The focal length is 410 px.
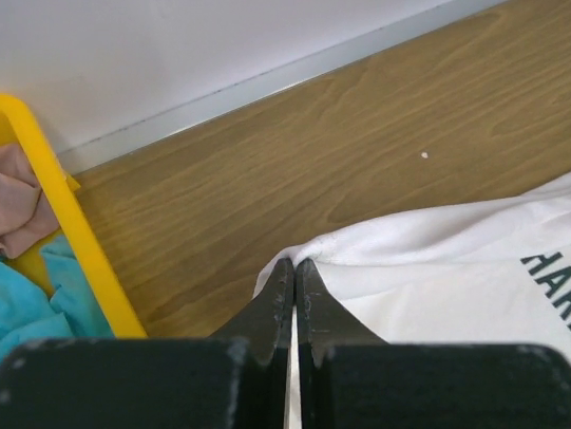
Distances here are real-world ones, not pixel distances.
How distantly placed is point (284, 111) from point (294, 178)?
57 mm

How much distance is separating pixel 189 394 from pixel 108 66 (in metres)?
0.281

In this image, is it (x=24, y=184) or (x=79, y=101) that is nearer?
(x=24, y=184)

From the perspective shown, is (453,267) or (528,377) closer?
(528,377)

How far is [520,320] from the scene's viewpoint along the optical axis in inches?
10.68

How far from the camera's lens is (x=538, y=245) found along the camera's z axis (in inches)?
11.29

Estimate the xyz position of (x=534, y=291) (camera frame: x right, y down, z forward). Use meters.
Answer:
(0.173, 0.053, 0.278)

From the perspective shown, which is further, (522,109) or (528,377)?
(522,109)

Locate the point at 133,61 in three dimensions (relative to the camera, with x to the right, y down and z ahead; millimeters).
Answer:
(-100, -100, 274)

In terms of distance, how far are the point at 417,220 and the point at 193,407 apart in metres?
0.262

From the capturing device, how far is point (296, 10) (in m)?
0.300

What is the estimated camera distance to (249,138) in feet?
1.024

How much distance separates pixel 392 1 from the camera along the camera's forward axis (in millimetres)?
343

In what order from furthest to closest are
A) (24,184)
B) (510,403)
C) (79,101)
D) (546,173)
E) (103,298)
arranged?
(546,173), (79,101), (24,184), (103,298), (510,403)

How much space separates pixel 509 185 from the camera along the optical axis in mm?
305

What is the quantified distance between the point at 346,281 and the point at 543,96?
9.21 inches

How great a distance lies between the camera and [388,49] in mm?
347

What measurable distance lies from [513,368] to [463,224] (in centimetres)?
27.4

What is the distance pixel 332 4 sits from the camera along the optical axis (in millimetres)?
313

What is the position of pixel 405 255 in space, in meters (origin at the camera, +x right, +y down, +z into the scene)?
(0.080, 0.027, 0.272)

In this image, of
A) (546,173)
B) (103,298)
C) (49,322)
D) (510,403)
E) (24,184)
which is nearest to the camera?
(510,403)

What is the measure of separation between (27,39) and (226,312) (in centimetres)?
19.2

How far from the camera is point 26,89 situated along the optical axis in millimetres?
255
